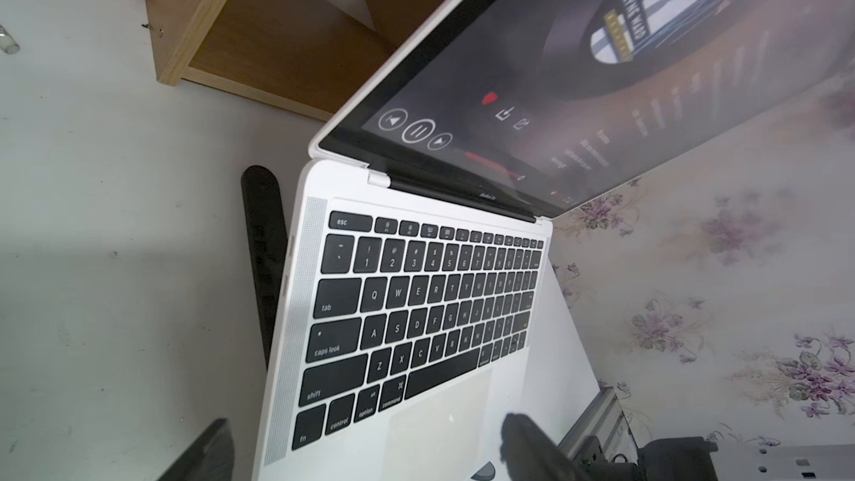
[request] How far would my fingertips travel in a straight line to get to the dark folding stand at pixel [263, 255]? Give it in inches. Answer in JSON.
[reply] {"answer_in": 6.8}
